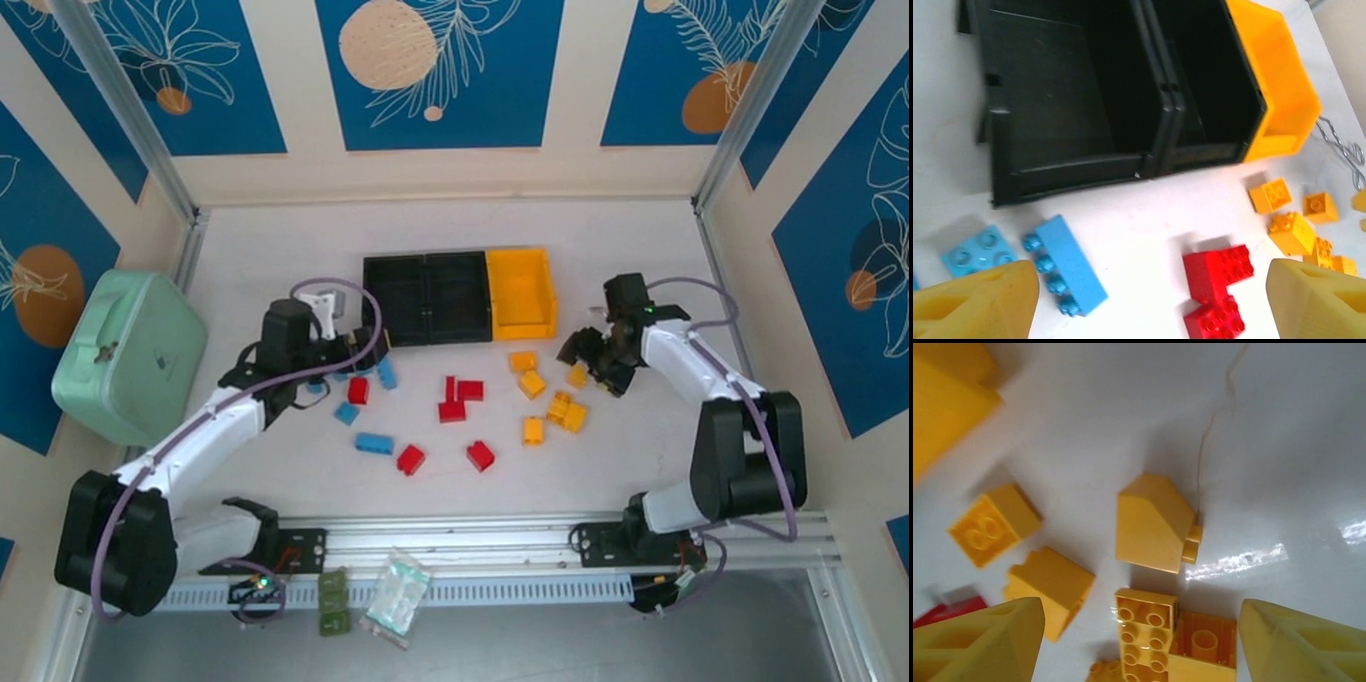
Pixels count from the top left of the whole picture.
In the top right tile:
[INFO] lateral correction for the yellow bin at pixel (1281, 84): right
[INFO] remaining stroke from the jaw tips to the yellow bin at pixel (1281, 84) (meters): 0.321
